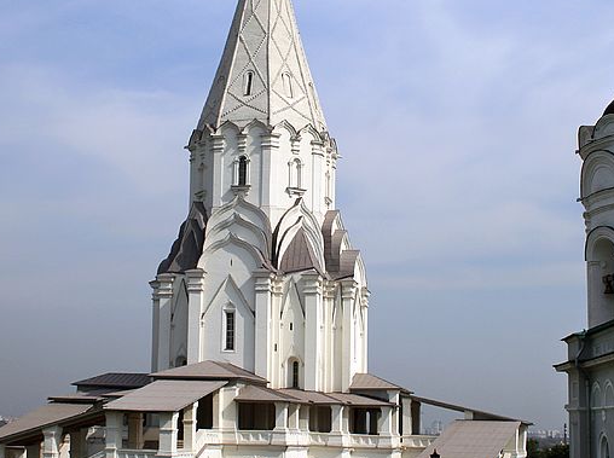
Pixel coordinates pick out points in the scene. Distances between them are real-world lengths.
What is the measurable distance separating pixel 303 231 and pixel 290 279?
244cm

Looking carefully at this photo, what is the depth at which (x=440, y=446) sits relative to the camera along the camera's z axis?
39981mm

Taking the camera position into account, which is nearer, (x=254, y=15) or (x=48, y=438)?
(x=48, y=438)

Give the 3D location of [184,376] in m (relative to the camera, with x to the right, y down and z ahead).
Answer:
(-4.80, 5.77, 41.85)

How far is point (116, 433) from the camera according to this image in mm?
36302

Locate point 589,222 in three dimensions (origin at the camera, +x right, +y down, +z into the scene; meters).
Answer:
(6.66, -0.14, 25.16)

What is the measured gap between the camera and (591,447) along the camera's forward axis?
22636 mm

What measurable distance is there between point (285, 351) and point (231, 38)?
591 inches

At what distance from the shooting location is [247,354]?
149 feet

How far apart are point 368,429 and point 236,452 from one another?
7.65 metres

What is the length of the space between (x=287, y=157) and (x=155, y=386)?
43.8 ft

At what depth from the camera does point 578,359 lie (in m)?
23.0

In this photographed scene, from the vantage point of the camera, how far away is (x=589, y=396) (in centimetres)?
2303

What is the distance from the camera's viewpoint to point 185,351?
4626 centimetres

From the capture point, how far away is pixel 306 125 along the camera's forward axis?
4918cm

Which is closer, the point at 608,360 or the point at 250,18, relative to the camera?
the point at 608,360

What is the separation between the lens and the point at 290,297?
46626 millimetres

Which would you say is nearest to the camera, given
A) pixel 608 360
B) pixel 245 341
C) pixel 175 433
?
pixel 608 360

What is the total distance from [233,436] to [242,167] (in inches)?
489

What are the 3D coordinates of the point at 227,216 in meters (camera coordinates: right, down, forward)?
(-3.48, -0.53, 47.08)

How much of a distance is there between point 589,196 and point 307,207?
24470mm

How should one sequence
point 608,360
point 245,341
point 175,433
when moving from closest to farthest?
point 608,360
point 175,433
point 245,341

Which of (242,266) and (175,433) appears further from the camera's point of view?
(242,266)
